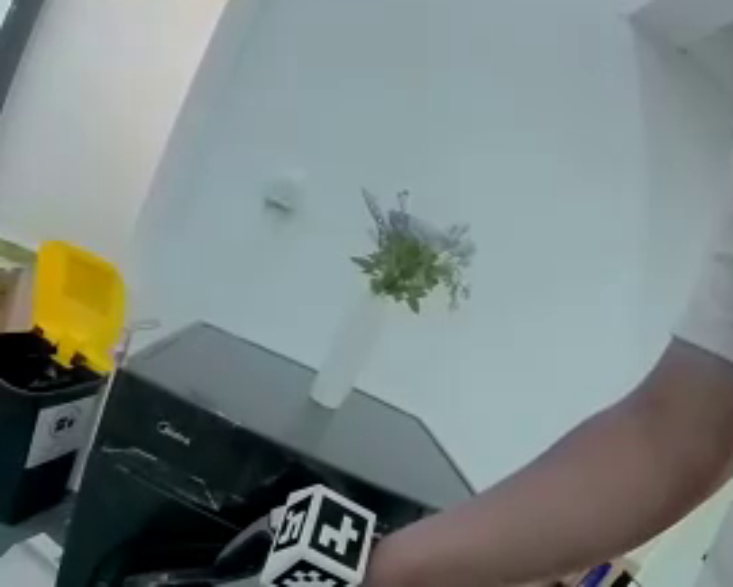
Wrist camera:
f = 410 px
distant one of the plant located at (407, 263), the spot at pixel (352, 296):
The spot at pixel (352, 296)
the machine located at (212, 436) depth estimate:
45 cm
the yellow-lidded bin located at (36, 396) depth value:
76 cm
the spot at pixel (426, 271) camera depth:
70 cm
